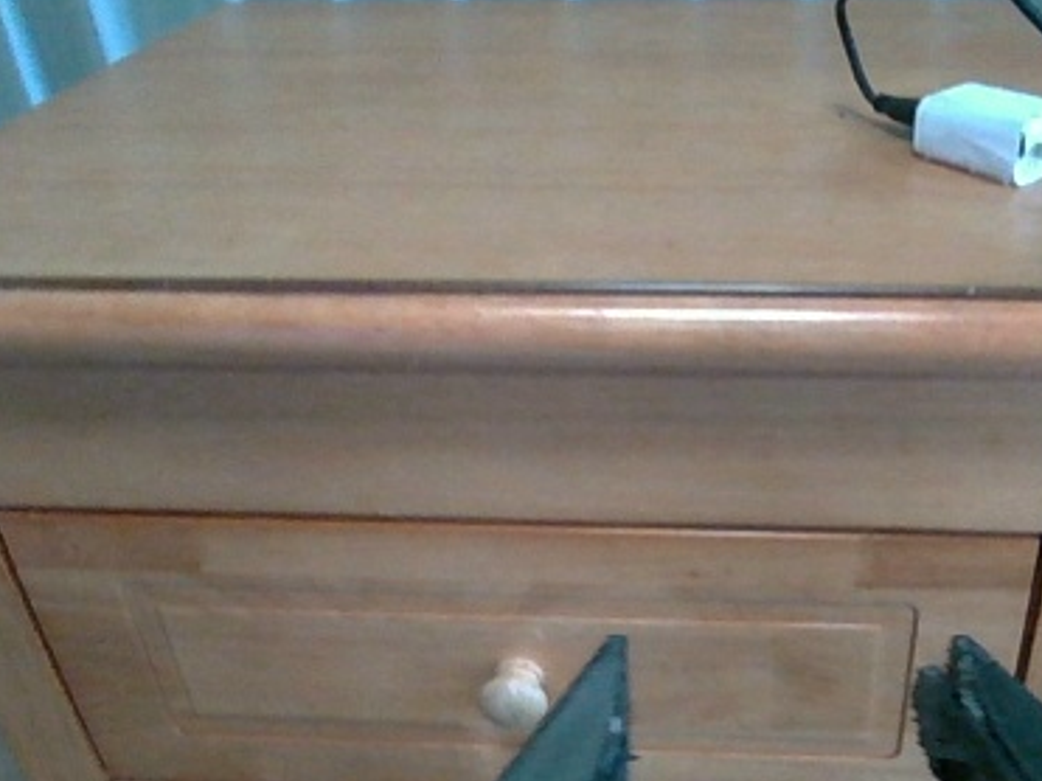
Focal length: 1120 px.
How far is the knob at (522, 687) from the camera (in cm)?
40.0
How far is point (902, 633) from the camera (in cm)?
39.9
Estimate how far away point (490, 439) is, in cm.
36.2
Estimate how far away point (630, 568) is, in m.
0.391
